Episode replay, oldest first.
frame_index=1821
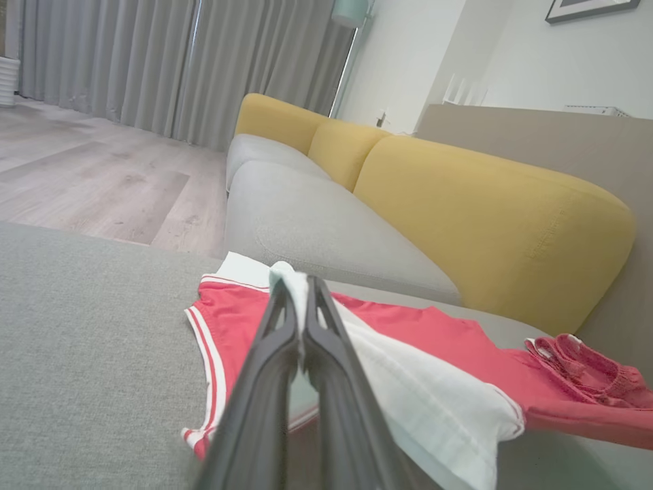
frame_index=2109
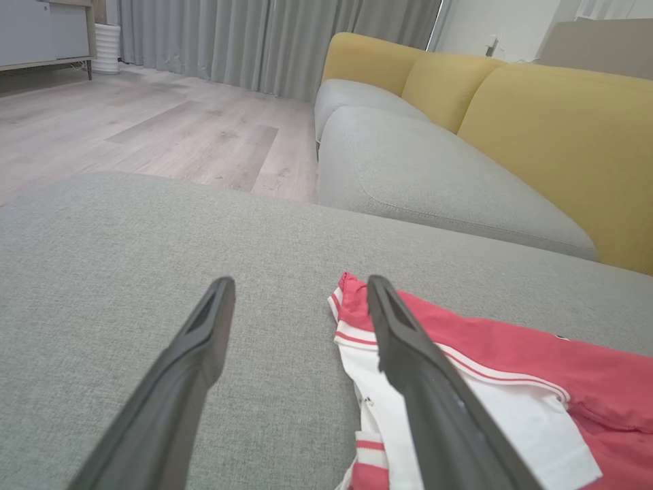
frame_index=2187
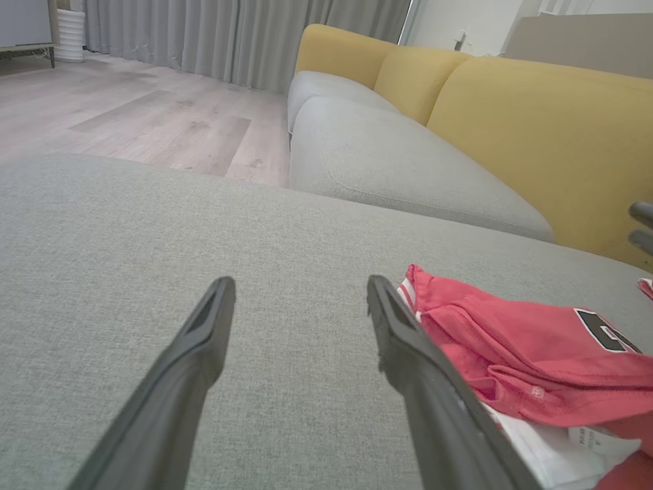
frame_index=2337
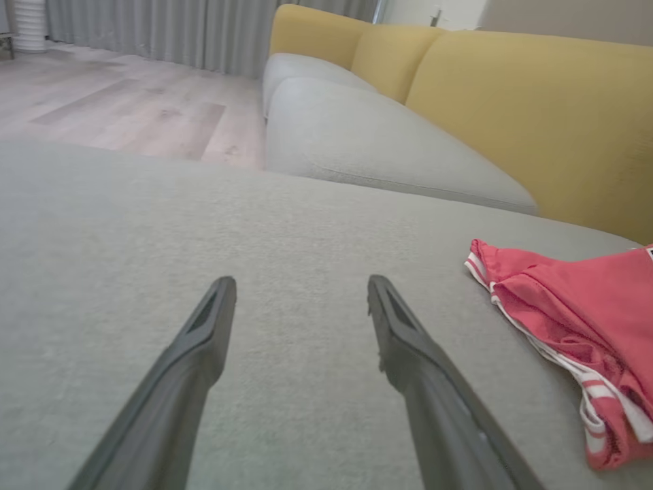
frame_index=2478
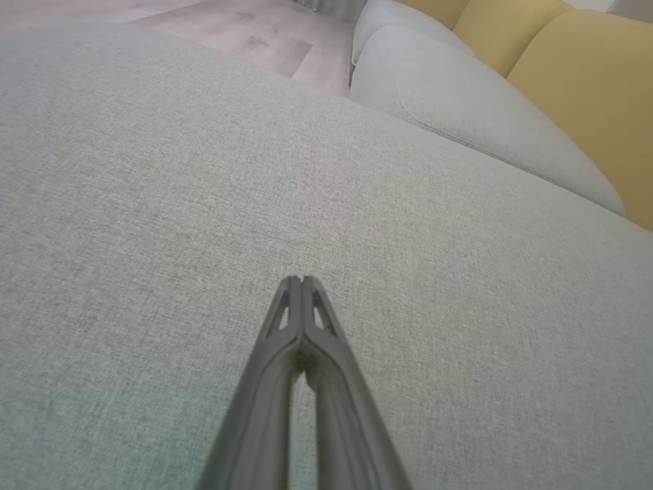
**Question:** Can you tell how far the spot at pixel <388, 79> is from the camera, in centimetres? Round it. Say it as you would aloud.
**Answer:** eighty centimetres

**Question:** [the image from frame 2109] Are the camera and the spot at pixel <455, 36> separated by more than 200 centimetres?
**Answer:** yes

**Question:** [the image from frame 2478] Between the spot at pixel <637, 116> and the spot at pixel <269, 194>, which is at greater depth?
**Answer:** the spot at pixel <637, 116>

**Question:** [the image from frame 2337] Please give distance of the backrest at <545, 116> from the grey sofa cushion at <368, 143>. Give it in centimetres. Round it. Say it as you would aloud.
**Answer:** forty-six centimetres

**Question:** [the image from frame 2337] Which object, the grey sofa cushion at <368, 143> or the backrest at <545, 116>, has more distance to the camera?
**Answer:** the backrest

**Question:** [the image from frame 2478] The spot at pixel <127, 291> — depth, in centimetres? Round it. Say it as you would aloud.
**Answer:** fourteen centimetres

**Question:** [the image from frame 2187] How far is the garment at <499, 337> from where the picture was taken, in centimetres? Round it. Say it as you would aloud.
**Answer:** twenty-three centimetres

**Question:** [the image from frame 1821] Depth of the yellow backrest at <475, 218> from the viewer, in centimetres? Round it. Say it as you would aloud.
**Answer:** ninety-five centimetres

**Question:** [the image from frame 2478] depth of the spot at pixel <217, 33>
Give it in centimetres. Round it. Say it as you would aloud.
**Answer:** one hundred sixty-five centimetres

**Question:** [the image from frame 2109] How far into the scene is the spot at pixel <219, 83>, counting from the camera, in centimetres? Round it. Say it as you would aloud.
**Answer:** three hundred thirty-six centimetres

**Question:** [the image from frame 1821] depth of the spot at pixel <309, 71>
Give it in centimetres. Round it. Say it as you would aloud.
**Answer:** three hundred forty-seven centimetres

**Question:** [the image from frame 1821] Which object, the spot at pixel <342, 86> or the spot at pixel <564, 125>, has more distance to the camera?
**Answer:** the spot at pixel <342, 86>

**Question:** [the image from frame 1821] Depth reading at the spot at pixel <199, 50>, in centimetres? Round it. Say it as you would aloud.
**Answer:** three hundred fifteen centimetres

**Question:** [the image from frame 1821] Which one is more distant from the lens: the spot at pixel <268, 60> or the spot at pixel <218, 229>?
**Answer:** the spot at pixel <268, 60>

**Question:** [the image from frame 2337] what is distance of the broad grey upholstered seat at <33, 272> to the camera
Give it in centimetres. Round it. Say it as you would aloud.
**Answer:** nineteen centimetres

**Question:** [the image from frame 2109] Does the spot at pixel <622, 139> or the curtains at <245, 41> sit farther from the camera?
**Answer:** the curtains at <245, 41>

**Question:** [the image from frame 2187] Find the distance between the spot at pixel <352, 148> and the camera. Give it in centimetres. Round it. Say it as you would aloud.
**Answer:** eighty-one centimetres

